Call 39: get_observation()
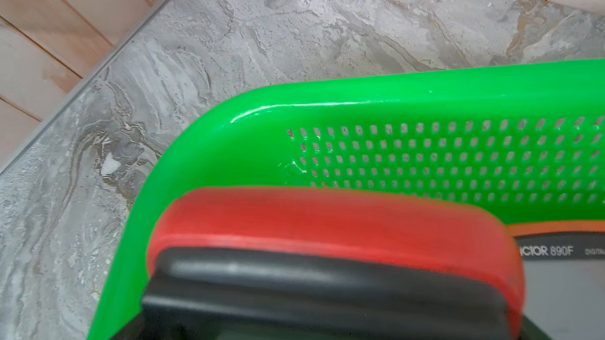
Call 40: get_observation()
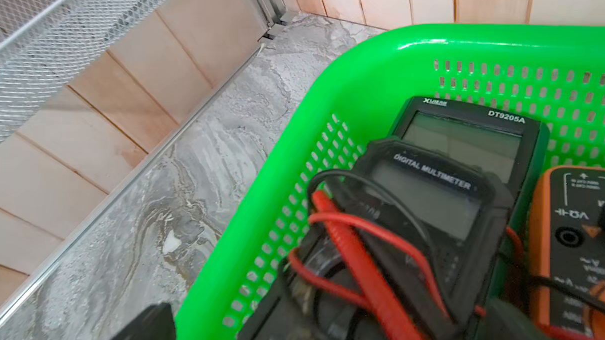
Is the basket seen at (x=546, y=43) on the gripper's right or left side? right
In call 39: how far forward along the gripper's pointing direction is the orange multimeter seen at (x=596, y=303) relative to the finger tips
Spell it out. thirty-four millimetres
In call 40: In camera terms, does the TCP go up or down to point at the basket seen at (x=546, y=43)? up
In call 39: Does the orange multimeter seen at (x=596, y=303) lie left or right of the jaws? right
